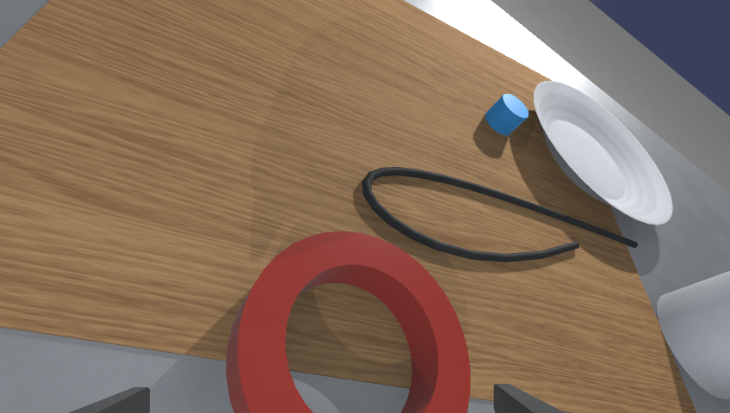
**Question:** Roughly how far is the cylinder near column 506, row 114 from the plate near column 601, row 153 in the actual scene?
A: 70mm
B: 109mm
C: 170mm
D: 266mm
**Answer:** C

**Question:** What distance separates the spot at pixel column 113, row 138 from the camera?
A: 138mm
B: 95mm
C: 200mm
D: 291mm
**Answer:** C

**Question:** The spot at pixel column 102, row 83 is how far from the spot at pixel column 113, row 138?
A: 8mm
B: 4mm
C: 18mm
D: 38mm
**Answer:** D

